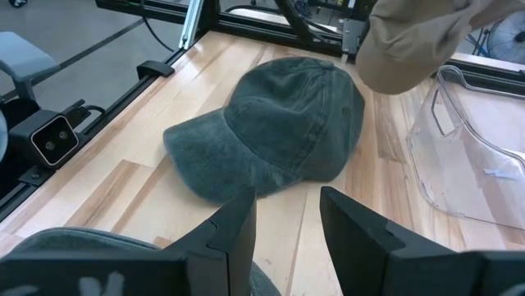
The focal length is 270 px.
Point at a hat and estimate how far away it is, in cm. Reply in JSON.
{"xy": [274, 141], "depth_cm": 28.8}
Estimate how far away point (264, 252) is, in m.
0.252
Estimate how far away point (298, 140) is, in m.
0.291
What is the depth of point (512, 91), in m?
0.539
